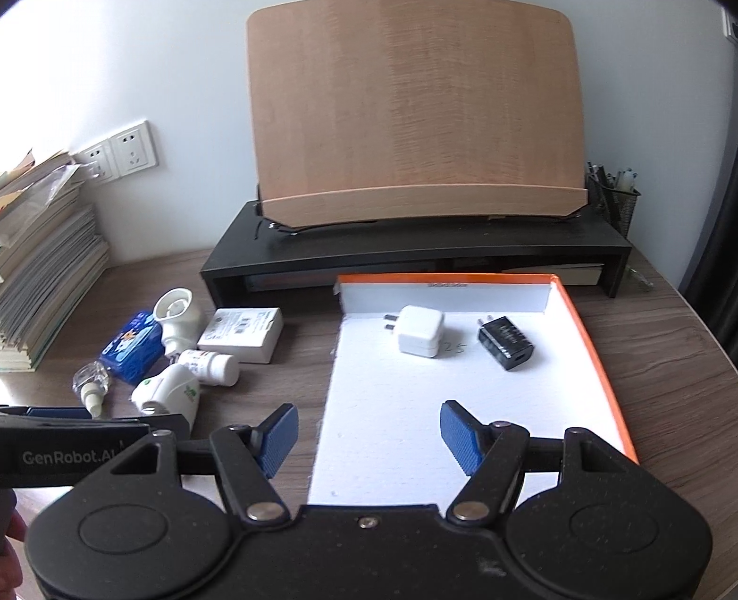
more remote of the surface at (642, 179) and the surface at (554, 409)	the surface at (642, 179)
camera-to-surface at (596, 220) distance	0.368 metres
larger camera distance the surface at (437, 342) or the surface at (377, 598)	the surface at (437, 342)
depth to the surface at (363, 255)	0.335 metres
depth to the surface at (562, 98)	0.317 metres
